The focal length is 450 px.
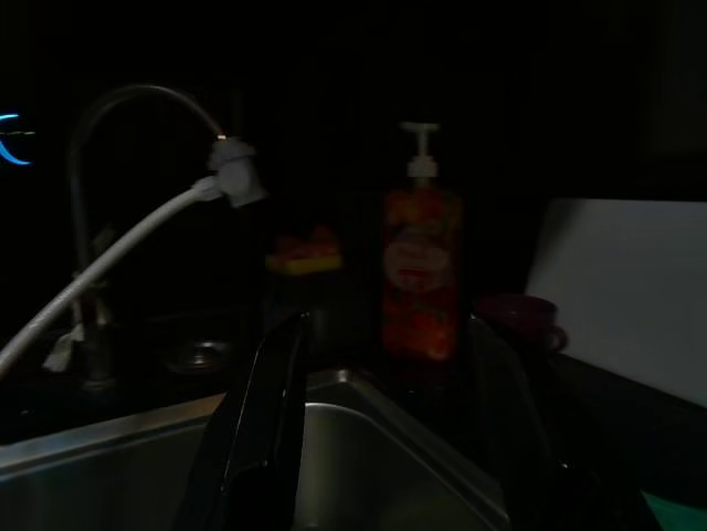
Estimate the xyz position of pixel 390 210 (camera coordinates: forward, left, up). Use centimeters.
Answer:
(52.1, -4.6, 5.3)

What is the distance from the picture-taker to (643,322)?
48.9cm

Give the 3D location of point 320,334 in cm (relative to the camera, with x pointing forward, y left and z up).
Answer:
(55.5, 3.7, -9.7)

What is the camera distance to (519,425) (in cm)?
7.7

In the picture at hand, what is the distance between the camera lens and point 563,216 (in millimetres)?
580

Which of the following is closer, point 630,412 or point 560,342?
point 630,412

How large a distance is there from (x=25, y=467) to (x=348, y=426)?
0.964ft

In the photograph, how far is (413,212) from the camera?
508 mm

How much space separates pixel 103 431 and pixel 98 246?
181 millimetres

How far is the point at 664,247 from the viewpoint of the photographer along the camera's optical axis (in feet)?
1.589

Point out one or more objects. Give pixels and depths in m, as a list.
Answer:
- red soap bottle (420,278): 0.514 m

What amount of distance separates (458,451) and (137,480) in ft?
1.000

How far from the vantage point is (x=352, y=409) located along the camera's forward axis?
487 millimetres

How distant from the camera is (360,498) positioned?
0.455m

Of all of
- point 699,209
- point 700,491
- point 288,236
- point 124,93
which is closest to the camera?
point 700,491

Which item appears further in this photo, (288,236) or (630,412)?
(288,236)

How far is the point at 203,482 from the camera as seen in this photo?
6.3 cm

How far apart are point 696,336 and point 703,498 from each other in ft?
0.644
